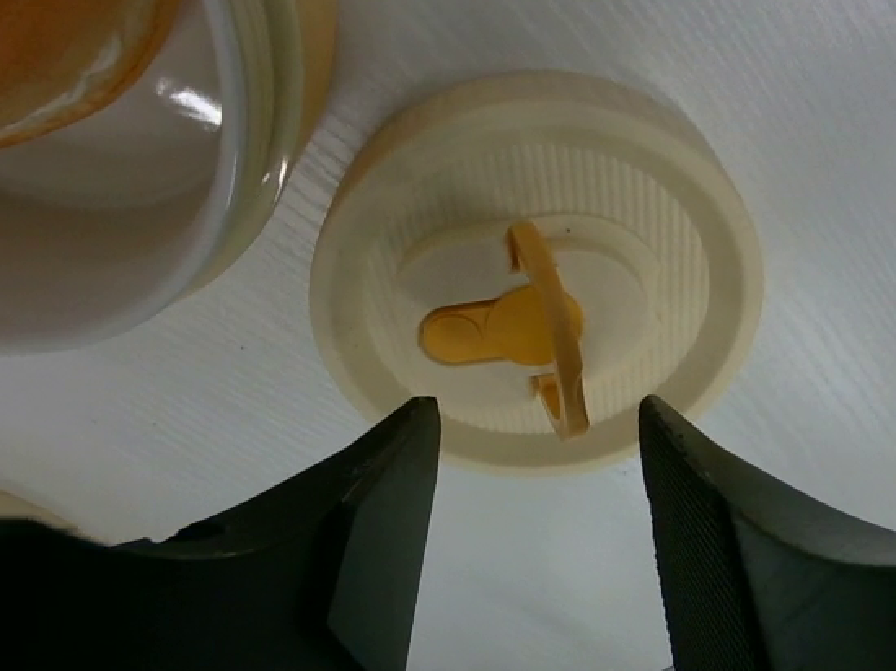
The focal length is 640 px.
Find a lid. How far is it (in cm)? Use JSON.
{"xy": [574, 165], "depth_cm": 14.0}
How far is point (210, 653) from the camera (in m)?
0.054
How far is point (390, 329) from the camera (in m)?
0.163
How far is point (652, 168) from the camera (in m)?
0.140
